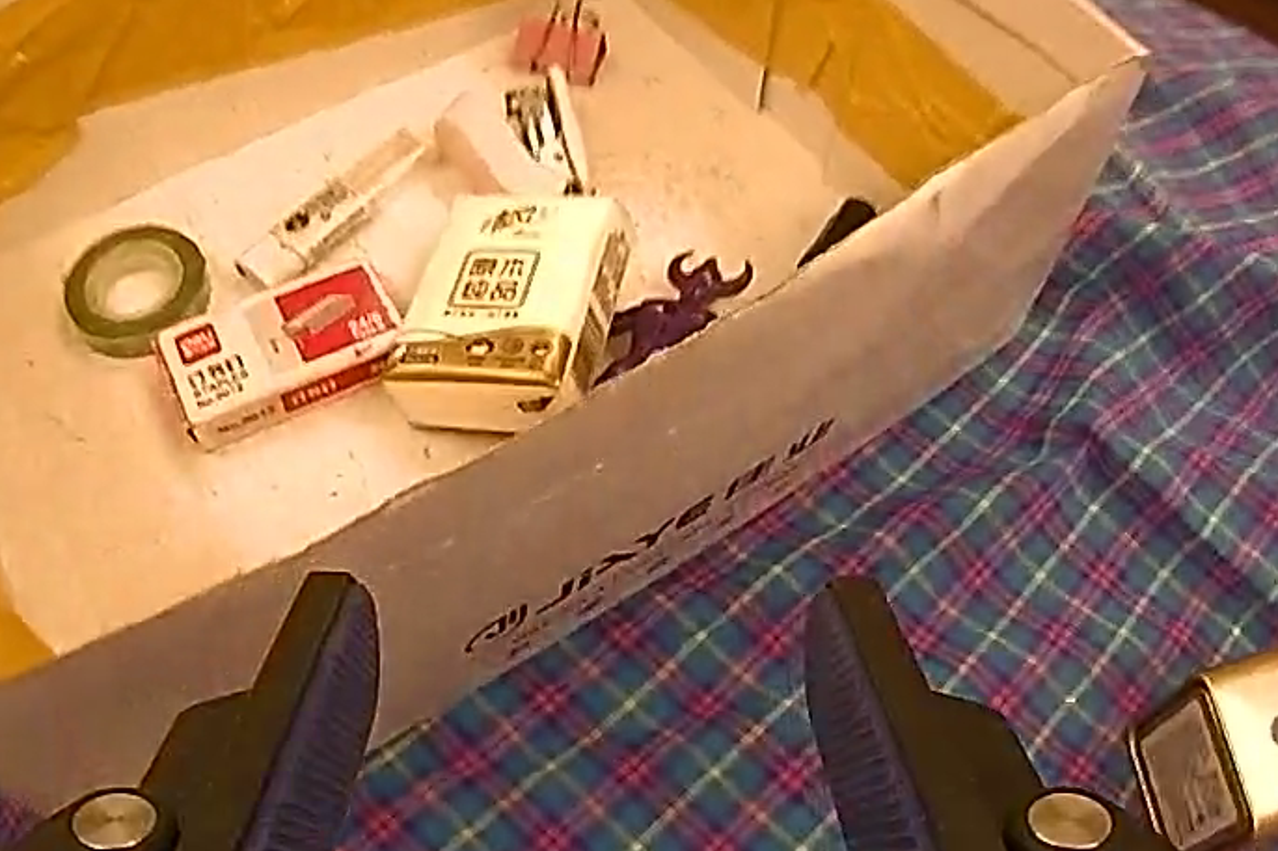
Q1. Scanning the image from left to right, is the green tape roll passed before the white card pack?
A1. yes

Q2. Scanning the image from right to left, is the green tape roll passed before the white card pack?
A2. no

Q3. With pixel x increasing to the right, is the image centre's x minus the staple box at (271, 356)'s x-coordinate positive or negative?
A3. positive

